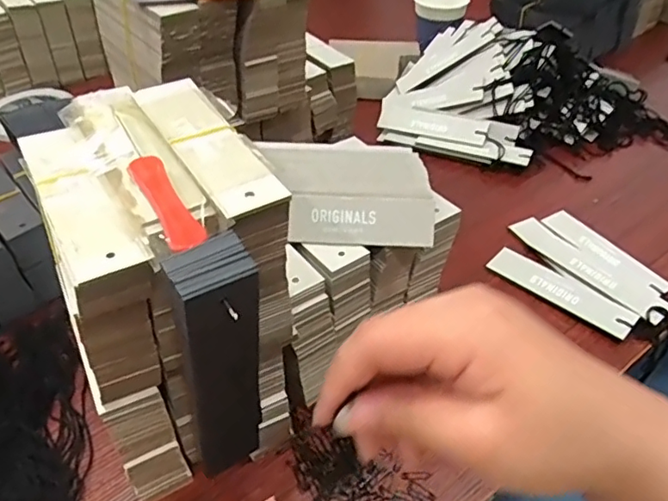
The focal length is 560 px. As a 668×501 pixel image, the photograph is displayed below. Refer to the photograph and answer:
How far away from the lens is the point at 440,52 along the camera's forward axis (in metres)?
0.72

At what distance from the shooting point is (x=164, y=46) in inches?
16.33

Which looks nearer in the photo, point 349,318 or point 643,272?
point 349,318

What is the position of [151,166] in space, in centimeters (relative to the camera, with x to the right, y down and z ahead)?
(-8.5, -3.9, 26.1)

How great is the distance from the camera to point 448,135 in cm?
65.4

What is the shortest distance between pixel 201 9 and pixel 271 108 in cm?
10.9

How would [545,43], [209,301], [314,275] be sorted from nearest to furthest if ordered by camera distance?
[209,301]
[314,275]
[545,43]

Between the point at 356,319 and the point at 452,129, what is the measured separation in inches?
13.22

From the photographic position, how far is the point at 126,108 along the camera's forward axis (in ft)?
0.98

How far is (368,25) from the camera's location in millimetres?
1679

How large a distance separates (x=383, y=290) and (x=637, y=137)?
46.3 centimetres

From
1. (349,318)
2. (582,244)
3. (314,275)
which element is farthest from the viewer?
(582,244)

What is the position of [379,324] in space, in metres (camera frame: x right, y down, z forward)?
(0.017, 0.027, 0.210)

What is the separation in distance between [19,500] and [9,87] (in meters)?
0.57

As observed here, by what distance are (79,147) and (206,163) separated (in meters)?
0.07

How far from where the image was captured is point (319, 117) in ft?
1.98

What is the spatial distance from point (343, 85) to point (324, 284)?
1.030 feet

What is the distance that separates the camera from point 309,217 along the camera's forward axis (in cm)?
38.0

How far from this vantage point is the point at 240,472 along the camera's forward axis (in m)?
0.38

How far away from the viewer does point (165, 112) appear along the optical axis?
30.2 cm

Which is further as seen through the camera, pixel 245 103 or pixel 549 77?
pixel 549 77

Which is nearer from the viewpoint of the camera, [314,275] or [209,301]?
[209,301]

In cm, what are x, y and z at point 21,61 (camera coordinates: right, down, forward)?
(-39.9, -24.1, 71.8)
